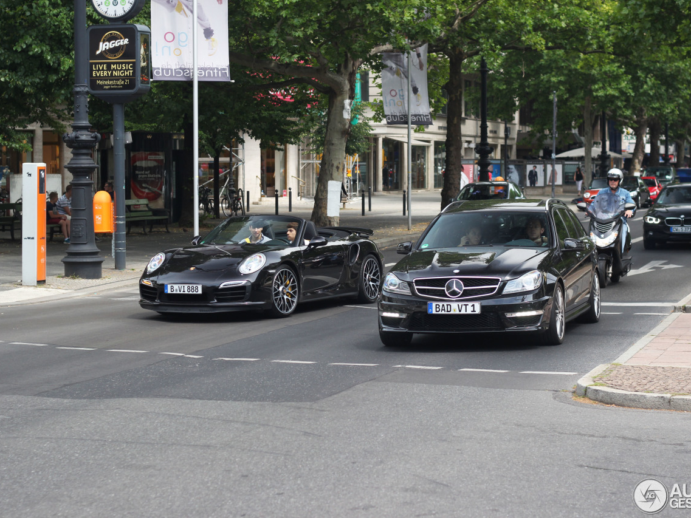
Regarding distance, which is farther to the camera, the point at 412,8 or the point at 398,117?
the point at 398,117

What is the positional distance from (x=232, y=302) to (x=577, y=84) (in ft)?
145

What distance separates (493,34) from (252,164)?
949 inches

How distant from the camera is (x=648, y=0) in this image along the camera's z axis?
24934mm

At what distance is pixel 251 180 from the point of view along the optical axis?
52.8 metres

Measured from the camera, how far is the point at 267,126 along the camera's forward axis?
3294 centimetres

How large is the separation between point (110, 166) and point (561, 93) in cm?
2916

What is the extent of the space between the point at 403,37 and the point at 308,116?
13.4m

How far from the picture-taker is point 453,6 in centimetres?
2693

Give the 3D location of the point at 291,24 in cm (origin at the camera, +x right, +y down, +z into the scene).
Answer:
(-127, -549, 2347)

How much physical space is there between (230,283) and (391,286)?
2.86 m

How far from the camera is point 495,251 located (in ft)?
34.1

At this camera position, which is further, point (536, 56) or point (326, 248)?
point (536, 56)

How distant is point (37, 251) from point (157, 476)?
11764 mm

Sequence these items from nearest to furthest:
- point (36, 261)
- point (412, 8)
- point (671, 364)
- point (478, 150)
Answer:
point (671, 364) < point (36, 261) < point (412, 8) < point (478, 150)

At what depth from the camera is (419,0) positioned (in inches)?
945

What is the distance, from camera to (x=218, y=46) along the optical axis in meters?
20.8

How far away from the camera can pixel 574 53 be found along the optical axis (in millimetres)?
32809

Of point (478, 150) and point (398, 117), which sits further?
point (478, 150)

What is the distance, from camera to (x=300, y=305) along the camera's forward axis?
14.2 m

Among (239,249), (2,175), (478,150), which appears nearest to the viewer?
(239,249)

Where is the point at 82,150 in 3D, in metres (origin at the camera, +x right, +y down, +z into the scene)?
(-4.72, -1.95, 17.93)

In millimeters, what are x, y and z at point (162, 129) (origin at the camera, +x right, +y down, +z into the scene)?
(-6271, -4458, 34335)
